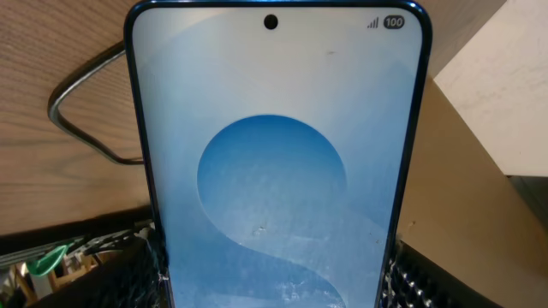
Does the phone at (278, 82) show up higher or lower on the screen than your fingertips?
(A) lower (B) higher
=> B
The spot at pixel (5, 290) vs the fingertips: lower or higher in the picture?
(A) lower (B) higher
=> A
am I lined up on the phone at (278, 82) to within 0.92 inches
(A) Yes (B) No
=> B
